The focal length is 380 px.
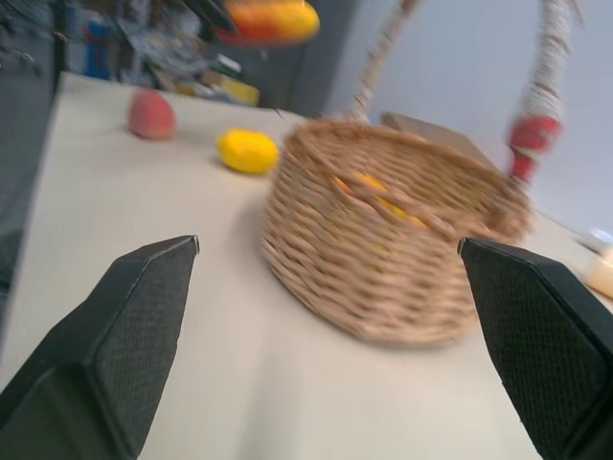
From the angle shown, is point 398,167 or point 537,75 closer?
point 537,75

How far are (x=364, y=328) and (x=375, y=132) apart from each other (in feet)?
0.71

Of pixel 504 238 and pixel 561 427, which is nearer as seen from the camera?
pixel 561 427

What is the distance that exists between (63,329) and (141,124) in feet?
1.50

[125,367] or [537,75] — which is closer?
[125,367]

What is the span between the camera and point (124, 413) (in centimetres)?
6.0

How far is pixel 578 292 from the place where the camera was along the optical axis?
0.218 feet

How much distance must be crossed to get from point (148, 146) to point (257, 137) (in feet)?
0.43

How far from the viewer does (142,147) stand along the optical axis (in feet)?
1.48

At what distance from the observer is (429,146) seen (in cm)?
38.6

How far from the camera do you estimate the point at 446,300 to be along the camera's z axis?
24.9 centimetres

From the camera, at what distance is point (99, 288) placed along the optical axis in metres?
0.07

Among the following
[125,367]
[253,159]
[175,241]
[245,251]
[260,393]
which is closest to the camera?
[125,367]

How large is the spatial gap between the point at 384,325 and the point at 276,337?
0.240 ft

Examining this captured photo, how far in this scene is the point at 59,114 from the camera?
46.3 cm

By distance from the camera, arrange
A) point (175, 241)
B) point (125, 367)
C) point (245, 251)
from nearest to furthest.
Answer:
point (125, 367) < point (175, 241) < point (245, 251)

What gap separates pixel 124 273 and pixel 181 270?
21mm

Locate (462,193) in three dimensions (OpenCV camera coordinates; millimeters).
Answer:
(161, -35, 376)

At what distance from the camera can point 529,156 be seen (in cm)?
21.9

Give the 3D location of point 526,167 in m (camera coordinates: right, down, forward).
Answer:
(0.133, -0.036, 0.222)

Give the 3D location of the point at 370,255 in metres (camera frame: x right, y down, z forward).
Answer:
(0.043, 0.017, 0.236)

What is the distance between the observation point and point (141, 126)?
1.512 ft

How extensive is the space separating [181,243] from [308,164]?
0.18 m
